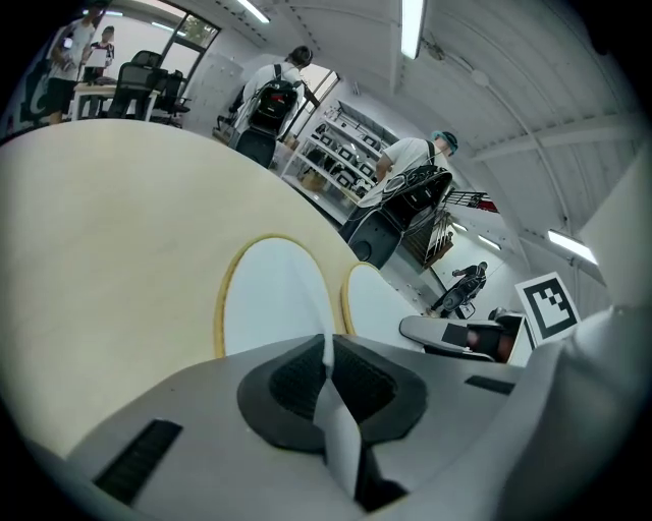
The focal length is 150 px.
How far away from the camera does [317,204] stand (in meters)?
2.800

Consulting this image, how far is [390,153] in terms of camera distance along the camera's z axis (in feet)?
2.931

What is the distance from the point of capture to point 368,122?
2098mm

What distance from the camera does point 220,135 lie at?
2661 millimetres

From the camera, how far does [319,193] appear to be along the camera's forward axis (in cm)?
307.4

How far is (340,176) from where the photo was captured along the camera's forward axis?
255.6 centimetres

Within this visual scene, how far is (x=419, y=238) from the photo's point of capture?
5056 millimetres

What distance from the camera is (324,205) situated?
9.267ft

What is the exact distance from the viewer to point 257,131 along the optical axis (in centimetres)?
93.8
